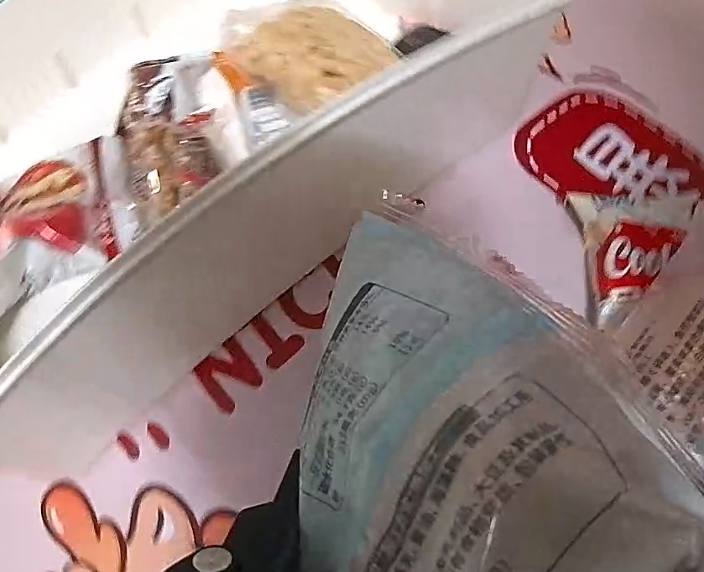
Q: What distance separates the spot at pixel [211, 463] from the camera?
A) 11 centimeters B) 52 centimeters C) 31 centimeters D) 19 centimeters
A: D
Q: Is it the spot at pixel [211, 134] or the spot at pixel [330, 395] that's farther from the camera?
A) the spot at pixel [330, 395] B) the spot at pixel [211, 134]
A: B
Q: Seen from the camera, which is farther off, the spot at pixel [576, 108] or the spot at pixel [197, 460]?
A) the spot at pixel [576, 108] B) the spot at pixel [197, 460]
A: A
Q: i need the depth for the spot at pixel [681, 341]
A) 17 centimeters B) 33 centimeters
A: A
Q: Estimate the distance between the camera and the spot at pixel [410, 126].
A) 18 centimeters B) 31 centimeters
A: A
